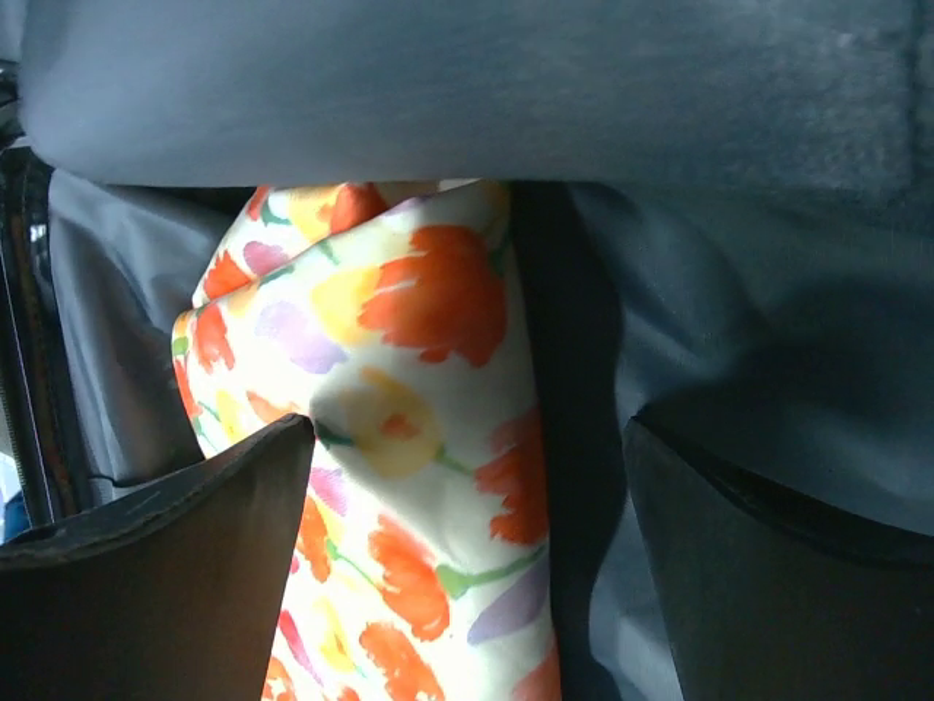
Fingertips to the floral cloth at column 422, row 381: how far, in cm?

3.1

